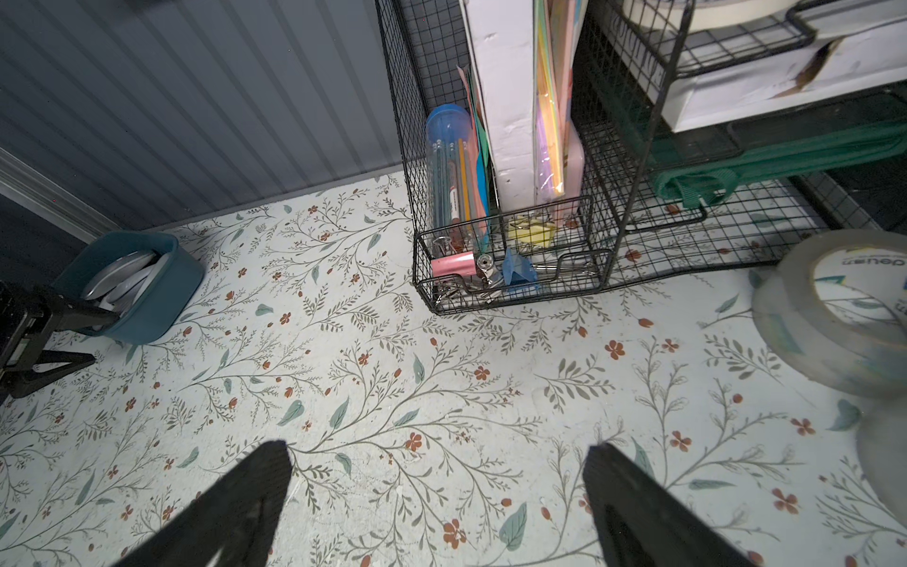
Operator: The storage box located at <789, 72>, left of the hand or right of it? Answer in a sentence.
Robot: To reach the storage box located at <789, 72>, the hand has to go right.
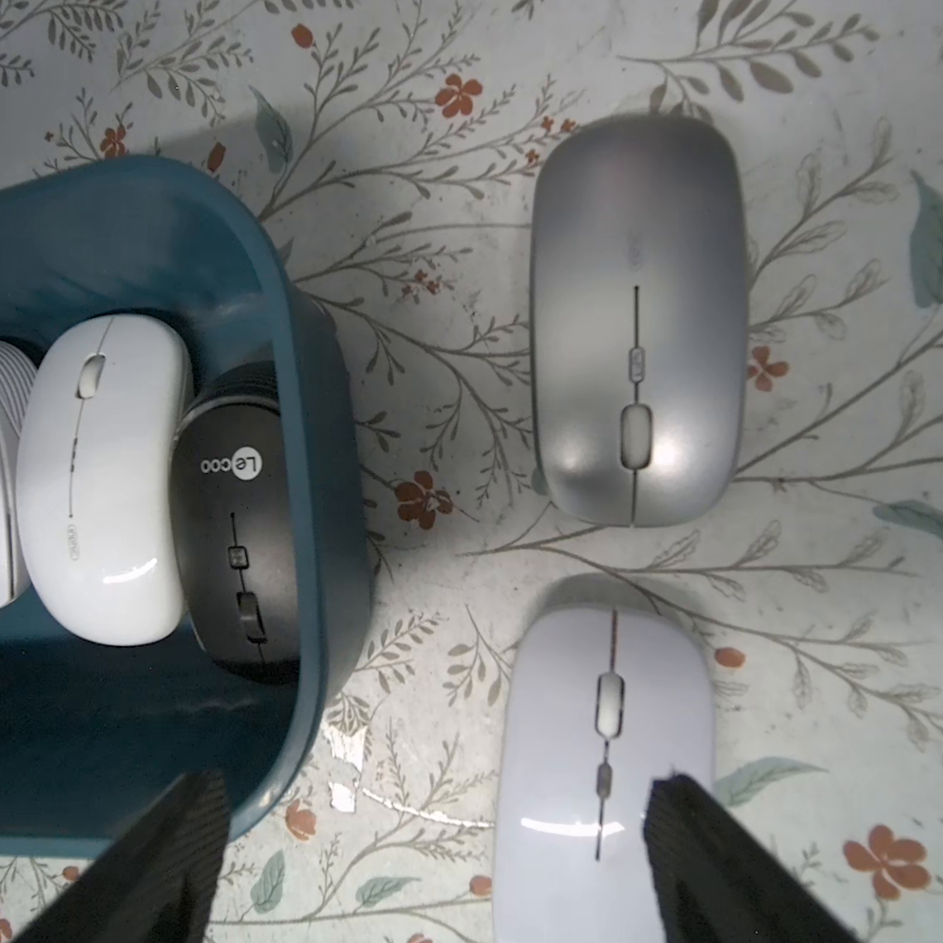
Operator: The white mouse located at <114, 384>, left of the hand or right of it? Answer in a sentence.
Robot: To reach the white mouse located at <114, 384>, the hand has to go left.
